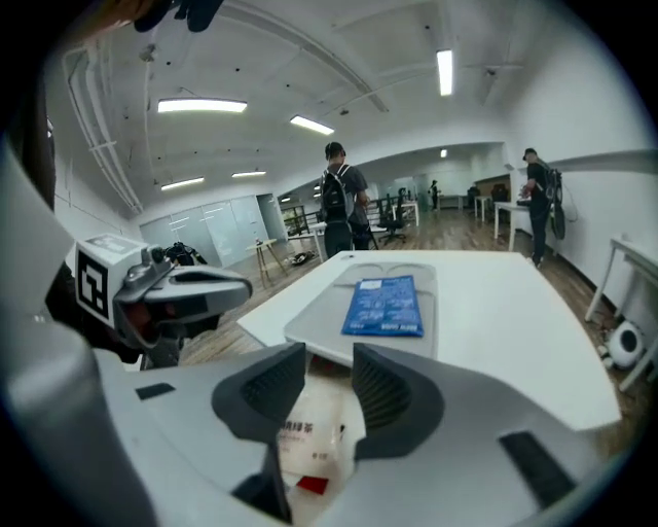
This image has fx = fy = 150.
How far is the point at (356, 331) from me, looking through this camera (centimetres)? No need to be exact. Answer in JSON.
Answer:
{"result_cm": 18}
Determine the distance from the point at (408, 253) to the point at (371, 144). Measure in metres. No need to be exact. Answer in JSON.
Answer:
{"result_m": 4.36}
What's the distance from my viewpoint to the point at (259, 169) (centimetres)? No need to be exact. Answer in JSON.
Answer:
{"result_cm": 494}
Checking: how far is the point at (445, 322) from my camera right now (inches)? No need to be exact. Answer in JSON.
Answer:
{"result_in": 10}
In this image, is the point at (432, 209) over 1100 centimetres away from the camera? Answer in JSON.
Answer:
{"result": false}
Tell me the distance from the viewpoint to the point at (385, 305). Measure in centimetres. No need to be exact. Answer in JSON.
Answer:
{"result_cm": 20}
